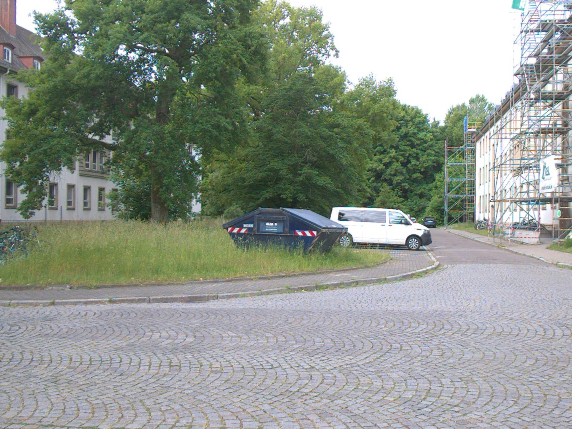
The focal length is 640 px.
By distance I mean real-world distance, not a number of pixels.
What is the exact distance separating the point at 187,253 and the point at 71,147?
18.3 m

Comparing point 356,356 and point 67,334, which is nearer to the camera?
point 356,356

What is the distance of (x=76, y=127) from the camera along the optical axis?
35.4 meters

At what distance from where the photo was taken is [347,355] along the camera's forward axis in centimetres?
683

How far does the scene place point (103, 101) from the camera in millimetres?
37752

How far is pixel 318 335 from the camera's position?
7928mm

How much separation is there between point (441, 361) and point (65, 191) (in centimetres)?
5523

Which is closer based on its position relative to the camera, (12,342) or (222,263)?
(12,342)

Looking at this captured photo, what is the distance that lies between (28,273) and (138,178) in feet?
82.3

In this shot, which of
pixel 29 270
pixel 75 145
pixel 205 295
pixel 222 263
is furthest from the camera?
pixel 75 145

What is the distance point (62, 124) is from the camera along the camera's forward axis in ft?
110

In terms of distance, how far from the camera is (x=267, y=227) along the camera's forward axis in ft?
63.0

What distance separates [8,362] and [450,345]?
4862mm

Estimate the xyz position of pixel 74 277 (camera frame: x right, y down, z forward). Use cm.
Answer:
(-476, 137, 1466)

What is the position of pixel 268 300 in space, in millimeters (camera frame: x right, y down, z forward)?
(-329, 1569, 12273)

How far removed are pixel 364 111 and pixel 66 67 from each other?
32625 mm

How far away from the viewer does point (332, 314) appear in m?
9.68

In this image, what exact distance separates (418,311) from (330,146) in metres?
37.9

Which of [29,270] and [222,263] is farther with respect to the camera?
[222,263]

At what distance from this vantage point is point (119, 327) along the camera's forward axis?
876 centimetres

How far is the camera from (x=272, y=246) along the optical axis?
59.4ft

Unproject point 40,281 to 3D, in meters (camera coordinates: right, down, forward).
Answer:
(-5.36, 1.40, 14.21)

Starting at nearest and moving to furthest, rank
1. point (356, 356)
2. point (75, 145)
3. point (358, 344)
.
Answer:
point (356, 356) → point (358, 344) → point (75, 145)
